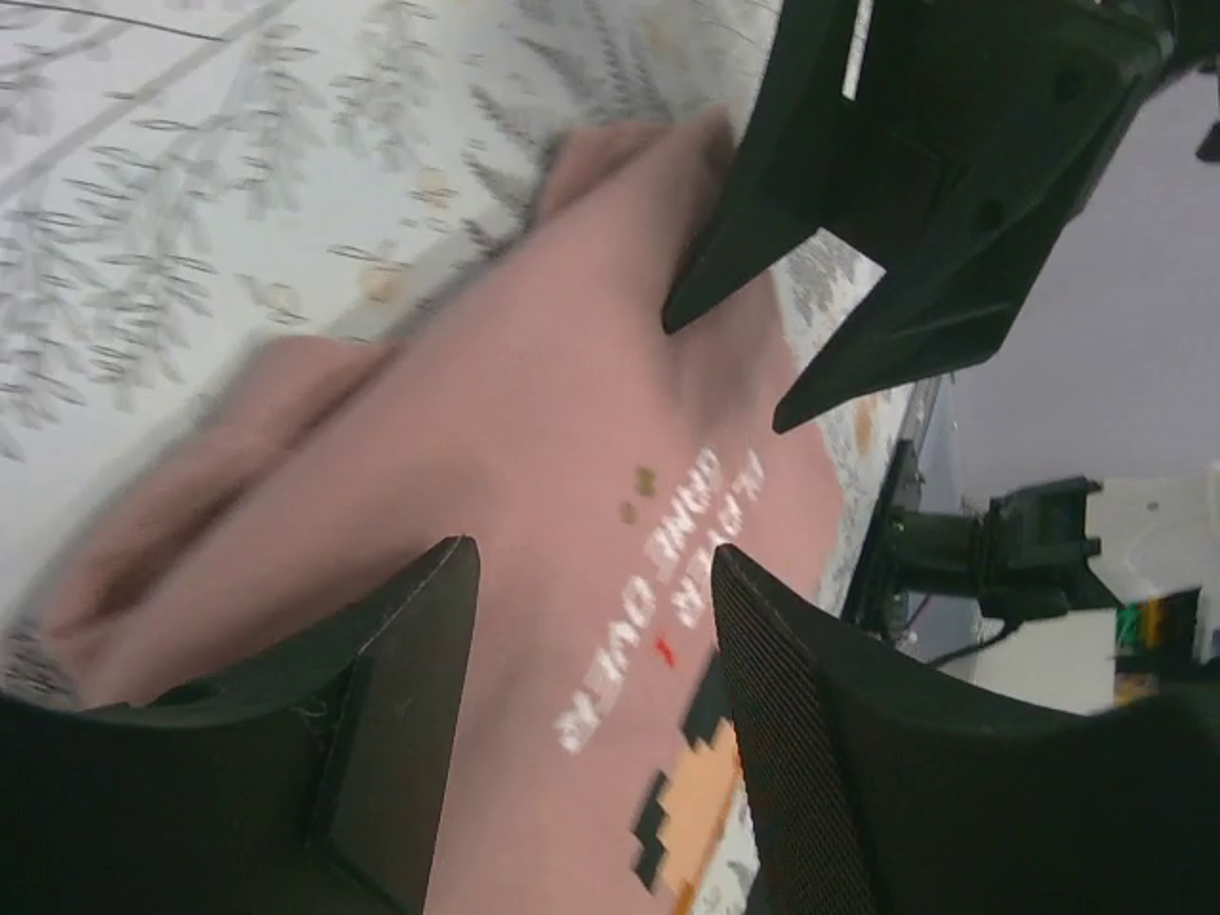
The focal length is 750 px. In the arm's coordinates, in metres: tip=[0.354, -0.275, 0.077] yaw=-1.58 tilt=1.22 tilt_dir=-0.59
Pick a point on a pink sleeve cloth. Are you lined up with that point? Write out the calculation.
Pink sleeve cloth: at (599, 447)
Going straight down, the gripper lands at: (387, 541)
Error right in the image ≈ 0.054 m
Error up in the image ≈ 0.024 m
Image right, in the arm's axes = (cos(yaw), sin(yaw)) = (cos(-1.58), sin(-1.58)) = (-0.009, -1.000)
Image up, in the arm's axes = (-sin(yaw), cos(yaw)) = (1.000, -0.009)
Move = error right × image right + error up × image up = 0.054 × (-0.009, -1.000) + 0.024 × (1.000, -0.009) = (0.024, -0.054) m
New position = tip + move = (0.354, -0.275) + (0.024, -0.054) = (0.378, -0.329) m
Distance to move = √(0.024² + (-0.054)²) = 0.059 m
Lined up (within 0.02 m)? 0.059 ≥ 0.02, so no
